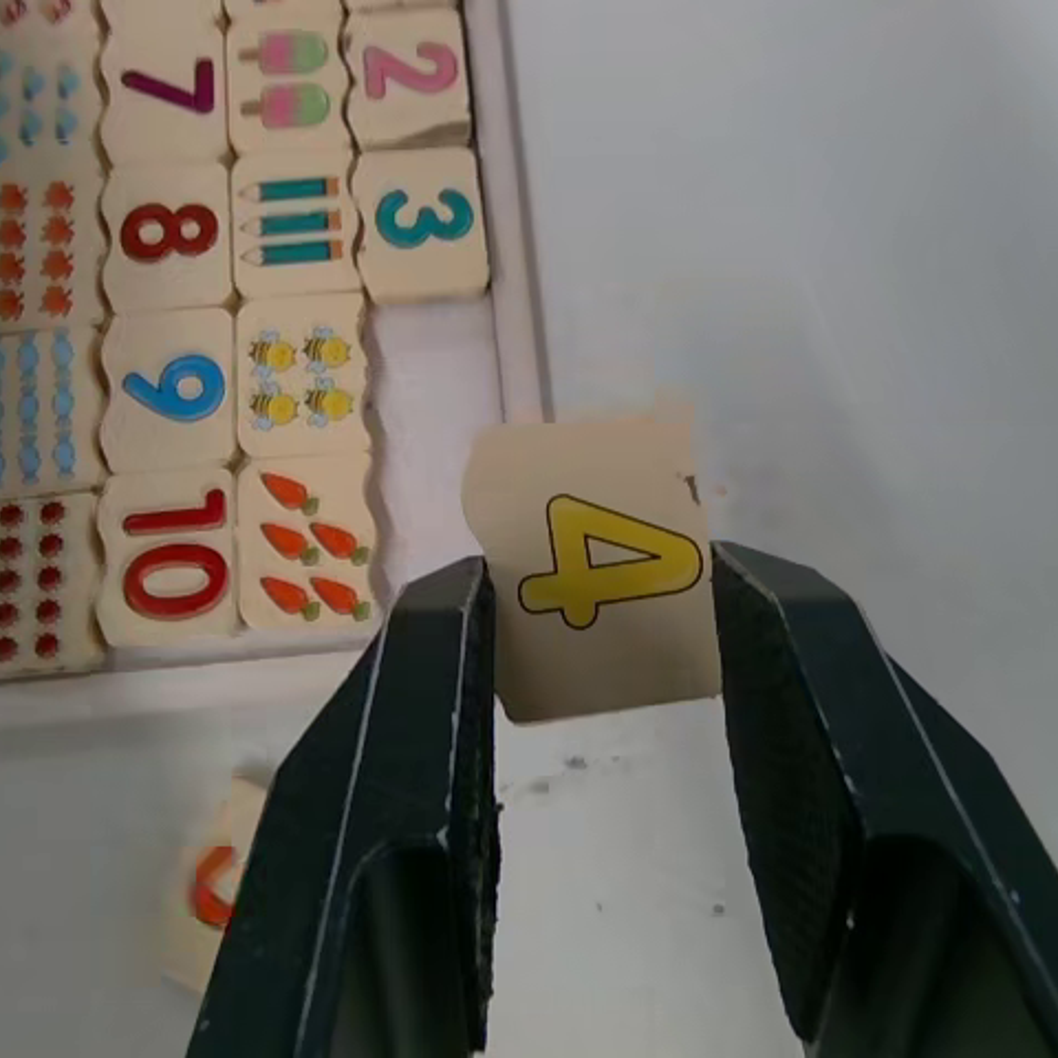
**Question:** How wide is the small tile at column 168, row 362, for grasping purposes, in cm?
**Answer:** 2.5 centimeters.

